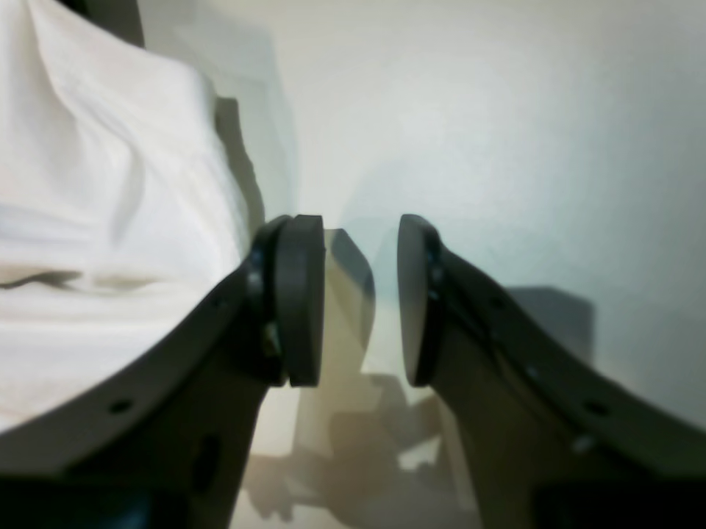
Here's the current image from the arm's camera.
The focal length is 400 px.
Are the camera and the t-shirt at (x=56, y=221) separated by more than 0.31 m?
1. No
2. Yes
1. No

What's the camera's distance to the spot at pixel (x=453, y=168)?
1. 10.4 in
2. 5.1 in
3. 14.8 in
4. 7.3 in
2. 5.1 in

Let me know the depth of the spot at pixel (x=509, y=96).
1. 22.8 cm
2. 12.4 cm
2. 12.4 cm

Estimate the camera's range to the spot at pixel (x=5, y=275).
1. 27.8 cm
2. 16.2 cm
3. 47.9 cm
2. 16.2 cm

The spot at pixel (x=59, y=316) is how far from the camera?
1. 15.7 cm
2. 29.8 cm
1. 15.7 cm

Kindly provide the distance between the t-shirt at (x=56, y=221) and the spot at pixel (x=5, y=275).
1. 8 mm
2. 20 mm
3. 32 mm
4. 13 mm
3. 32 mm

